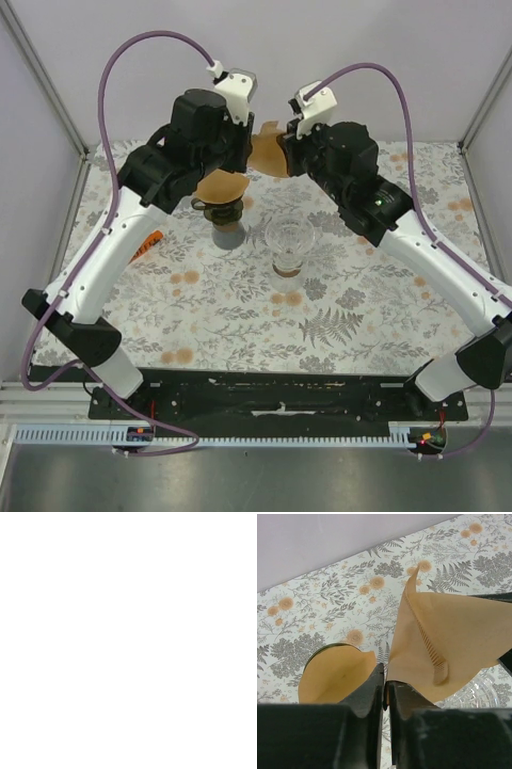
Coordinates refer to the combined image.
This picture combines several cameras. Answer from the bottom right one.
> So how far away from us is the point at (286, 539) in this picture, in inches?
Its depth is about 19.1 in.
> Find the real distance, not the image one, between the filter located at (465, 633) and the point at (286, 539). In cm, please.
Around 51.4 cm.
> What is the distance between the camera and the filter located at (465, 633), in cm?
Around 12.2 cm.
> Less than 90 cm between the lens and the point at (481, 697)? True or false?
true
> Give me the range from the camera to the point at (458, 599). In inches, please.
5.3 in from the camera.
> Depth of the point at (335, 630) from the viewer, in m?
It's about 0.557 m away.
